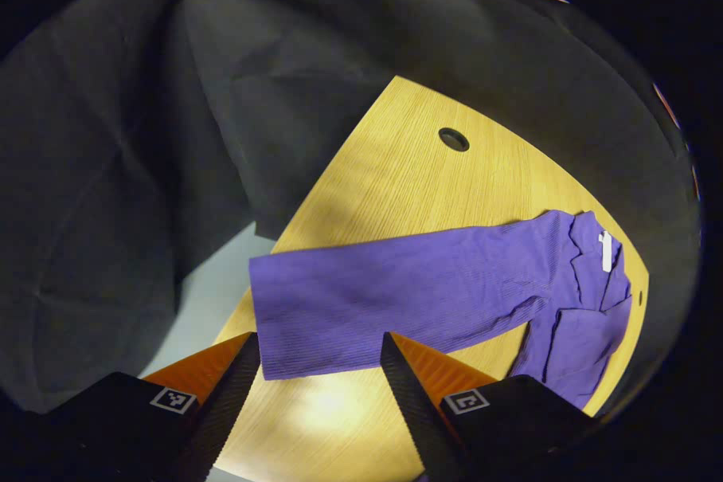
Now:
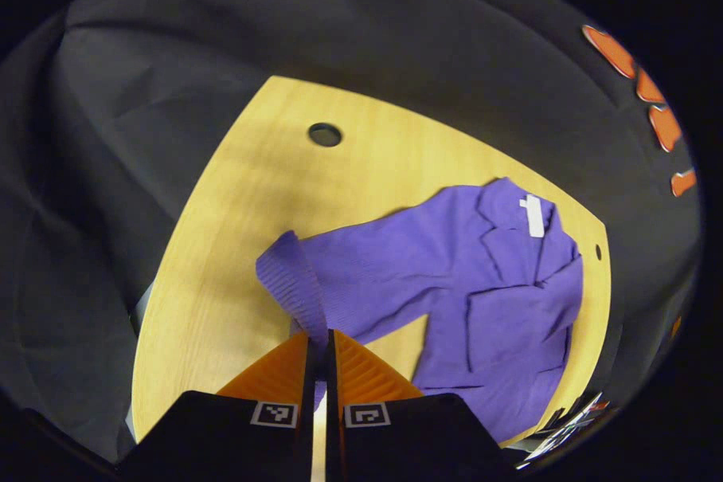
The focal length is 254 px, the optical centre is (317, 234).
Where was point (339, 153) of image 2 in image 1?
[467, 159]
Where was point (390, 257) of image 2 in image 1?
[509, 263]
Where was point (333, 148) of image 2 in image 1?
[461, 153]
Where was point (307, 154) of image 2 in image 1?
[440, 153]
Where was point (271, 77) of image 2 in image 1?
[395, 77]
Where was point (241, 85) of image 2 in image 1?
[365, 78]
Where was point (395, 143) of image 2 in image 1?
[508, 160]
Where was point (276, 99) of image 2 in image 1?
[405, 98]
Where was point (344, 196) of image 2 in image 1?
[472, 198]
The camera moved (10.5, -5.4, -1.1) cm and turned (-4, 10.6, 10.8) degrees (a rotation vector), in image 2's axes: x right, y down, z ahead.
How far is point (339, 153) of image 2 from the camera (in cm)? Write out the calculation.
Same point in image 1: (467, 159)
Lens distortion: too large to triangulate
Estimated depth ≈ 36.7 cm
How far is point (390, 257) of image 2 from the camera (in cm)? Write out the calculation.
Same point in image 1: (509, 263)
Lens distortion: too large to triangulate
Estimated depth ≈ 31.5 cm
